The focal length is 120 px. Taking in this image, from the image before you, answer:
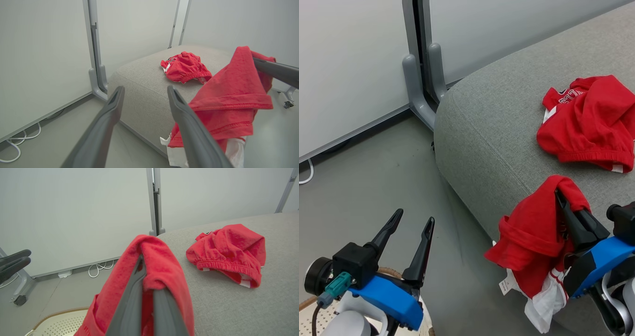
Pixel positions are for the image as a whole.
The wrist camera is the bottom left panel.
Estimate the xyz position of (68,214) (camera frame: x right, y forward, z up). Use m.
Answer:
(-0.460, 0.646, 0.210)

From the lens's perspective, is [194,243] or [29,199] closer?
[194,243]

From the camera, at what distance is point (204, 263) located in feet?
0.800

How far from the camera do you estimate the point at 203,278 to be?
10.75 inches

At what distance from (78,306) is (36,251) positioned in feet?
1.499

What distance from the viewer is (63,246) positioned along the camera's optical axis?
0.739 metres

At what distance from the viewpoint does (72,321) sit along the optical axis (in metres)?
0.487

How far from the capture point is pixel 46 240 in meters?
0.693

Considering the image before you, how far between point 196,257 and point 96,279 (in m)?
0.747

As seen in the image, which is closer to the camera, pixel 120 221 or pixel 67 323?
pixel 67 323

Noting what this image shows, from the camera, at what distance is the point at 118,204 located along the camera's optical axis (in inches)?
26.79

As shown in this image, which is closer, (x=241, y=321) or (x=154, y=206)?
(x=241, y=321)

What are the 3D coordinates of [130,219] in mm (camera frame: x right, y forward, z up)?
(-117, 742, 208)

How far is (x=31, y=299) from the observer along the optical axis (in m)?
0.718

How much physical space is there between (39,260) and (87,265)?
304 mm

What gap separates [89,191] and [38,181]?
24.5 centimetres

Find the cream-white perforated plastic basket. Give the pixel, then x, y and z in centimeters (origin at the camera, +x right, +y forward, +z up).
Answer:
[61,320], at (-37.4, 47.1, -30.0)

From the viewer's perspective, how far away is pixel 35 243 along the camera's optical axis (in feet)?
2.246
